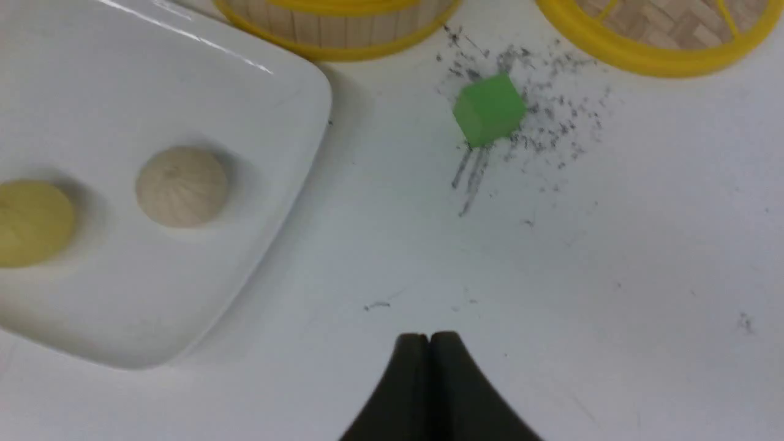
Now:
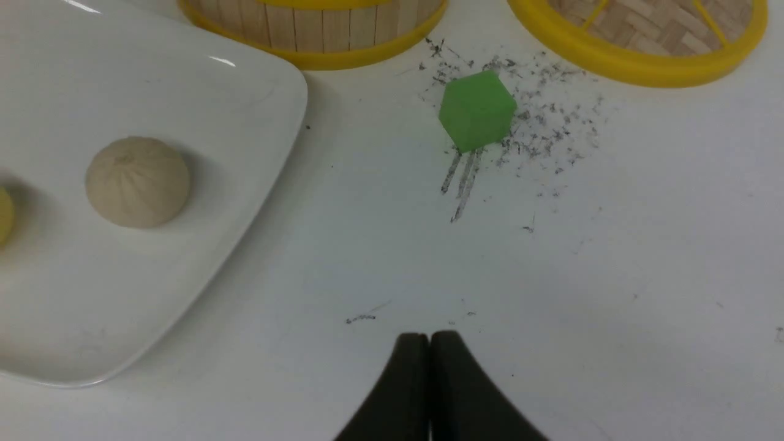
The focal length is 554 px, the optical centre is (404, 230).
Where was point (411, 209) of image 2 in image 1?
[424, 205]
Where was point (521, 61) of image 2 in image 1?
[535, 50]
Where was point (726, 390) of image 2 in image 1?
[691, 375]
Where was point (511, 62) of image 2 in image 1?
[525, 52]
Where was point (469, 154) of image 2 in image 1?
[479, 149]
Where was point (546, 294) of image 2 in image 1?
[541, 288]
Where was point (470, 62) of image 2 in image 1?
[486, 52]
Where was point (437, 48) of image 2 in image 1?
[455, 36]
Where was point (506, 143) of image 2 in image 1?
[514, 138]
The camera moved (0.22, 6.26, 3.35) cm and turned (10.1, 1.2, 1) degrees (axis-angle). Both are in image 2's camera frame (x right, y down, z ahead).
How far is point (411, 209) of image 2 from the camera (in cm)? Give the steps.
Same point in image 1: (424, 205)
Lens distortion: small
Without the rotation = (424, 205) rotated by (-10.1, -1.2, -1) degrees = (413, 303)
Disparity in y = 303 - 209 = 94 px
Pixels from centre = 303 - 230 = 73 px
Depth = (focal length · move down - pixels from centre · move ahead) / disparity = (554 · 6.26 - 73 · 3.35) / 94 = (3468.04 - 244.55) / 94 = 3223.49 / 94 = 34.3 cm
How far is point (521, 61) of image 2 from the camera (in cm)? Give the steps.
Same point in image 1: (535, 50)
Lens distortion: small
Without the rotation = (535, 50) rotated by (-10.1, -1.2, -1) degrees = (516, 152)
Disparity in y = 152 - 61 = 91 px
Pixels from centre = 152 - 230 = -78 px
Depth = (focal length · move down - pixels from centre · move ahead) / disparity = (554 · 6.26 - (-78) · 3.35) / 91 = (3468.04 - (-261.3)) / 91 = 3729.34 / 91 = 41.0 cm
